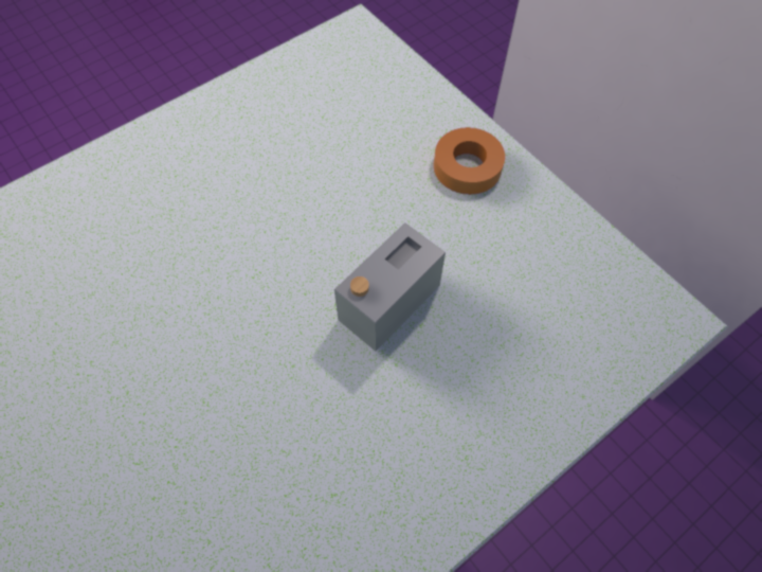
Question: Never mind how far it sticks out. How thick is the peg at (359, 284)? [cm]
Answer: 1.4

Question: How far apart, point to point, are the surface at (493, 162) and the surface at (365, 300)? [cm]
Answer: 20.4

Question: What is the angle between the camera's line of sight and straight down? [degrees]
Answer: 29

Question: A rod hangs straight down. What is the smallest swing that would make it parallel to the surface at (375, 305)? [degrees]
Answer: 90

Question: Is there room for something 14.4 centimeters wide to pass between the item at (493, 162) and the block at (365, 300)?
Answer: No

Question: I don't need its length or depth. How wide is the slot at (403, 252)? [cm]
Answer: 1.5

